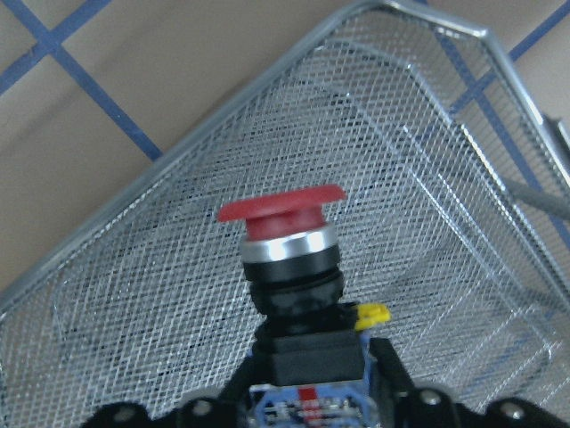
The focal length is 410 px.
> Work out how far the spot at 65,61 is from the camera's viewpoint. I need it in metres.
0.276 metres
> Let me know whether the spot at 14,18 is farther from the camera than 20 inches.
no
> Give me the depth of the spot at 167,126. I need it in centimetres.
29.7 centimetres
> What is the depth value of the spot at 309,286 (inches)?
6.2 inches
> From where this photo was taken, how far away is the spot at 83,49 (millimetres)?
276 millimetres
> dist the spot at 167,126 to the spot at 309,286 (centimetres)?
19.1 centimetres
